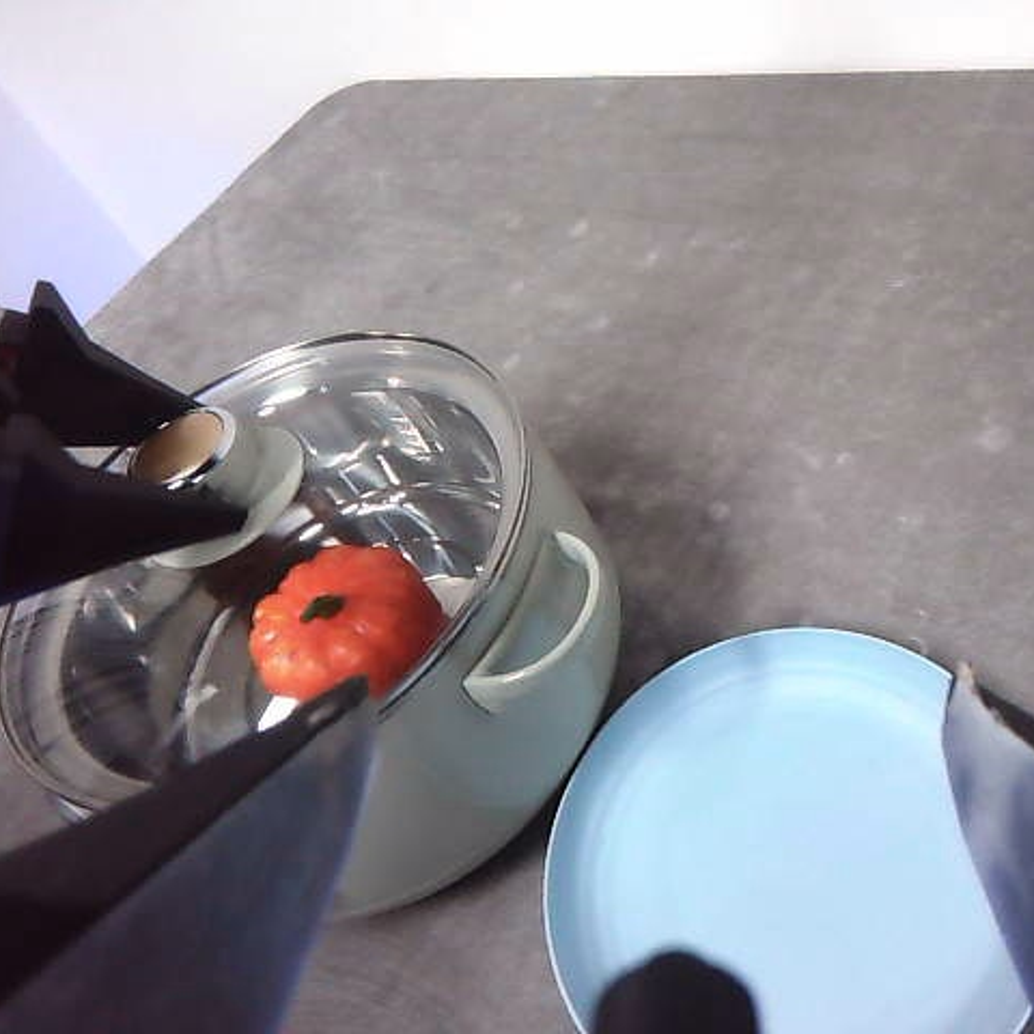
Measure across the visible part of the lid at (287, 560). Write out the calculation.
Physical size ≈ 23.5 cm
Edge pixels: (78, 805), (465, 354)
Size in pixels = sqrt((465 - 78)^2 + (805 - 354)^2) = 594 px
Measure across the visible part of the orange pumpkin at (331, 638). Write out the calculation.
Physical size ≈ 7.5 cm
Edge pixels: (278, 692), (407, 562)
Size in pixels = sqrt((407 - 278)^2 + (692 - 562)^2) = 183 px
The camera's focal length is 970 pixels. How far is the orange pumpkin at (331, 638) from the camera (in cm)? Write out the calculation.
Distance = focal length * physical size / size in pixels = 970 * 7.5 / 183 = 39.8 cm
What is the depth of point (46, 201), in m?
1.326
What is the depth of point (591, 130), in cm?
80.8
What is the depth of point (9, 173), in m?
1.273
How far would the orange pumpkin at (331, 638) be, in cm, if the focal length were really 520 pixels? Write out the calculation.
Distance = focal length * physical size / size in pixels = 520 * 7.5 / 183 = 21.3 cm
